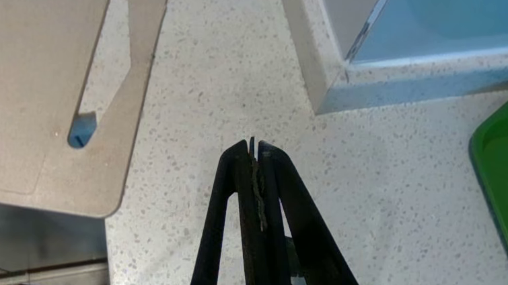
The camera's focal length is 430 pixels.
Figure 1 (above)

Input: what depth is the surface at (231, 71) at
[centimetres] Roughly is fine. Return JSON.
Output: {"result_cm": 34}
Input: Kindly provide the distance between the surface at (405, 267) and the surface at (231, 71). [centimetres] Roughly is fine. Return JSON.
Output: {"result_cm": 19}
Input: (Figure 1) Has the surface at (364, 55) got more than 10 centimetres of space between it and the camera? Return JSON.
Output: {"result": true}
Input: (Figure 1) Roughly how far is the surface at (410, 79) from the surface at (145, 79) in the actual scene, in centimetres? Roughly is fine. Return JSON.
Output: {"result_cm": 19}
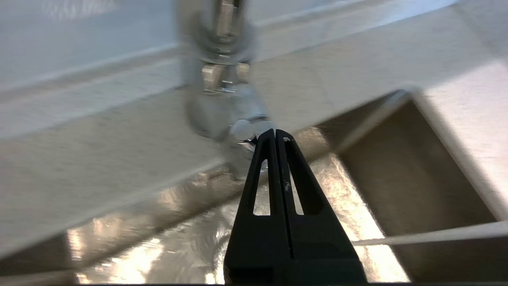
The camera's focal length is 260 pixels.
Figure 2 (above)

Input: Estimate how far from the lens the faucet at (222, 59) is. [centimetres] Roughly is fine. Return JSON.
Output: {"result_cm": 16}
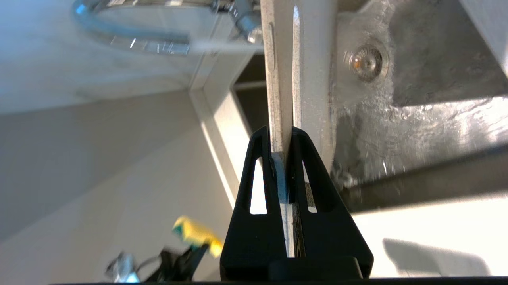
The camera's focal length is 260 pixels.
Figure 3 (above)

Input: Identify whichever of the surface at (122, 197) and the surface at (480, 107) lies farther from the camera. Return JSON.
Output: {"result": "surface at (122, 197)"}
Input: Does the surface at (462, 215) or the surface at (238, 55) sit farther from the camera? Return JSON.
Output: {"result": "surface at (238, 55)"}
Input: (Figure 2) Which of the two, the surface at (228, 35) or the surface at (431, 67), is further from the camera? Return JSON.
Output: {"result": "surface at (431, 67)"}
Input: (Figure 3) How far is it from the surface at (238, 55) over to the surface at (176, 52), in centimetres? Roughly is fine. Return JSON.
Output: {"result_cm": 15}
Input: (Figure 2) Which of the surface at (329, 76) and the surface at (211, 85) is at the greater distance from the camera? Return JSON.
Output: {"result": "surface at (329, 76)"}
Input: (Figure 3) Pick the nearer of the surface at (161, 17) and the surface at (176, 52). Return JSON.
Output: {"result": "surface at (161, 17)"}
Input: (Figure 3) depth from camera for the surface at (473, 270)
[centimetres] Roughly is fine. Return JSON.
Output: {"result_cm": 30}
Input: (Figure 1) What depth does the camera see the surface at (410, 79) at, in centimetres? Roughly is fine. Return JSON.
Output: {"result_cm": 31}
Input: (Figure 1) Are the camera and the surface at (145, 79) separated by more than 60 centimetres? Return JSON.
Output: {"result": false}
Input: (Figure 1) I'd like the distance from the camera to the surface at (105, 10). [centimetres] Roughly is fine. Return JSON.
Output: {"result_cm": 35}
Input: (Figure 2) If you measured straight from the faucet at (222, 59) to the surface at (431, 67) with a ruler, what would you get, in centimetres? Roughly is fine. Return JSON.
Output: {"result_cm": 32}
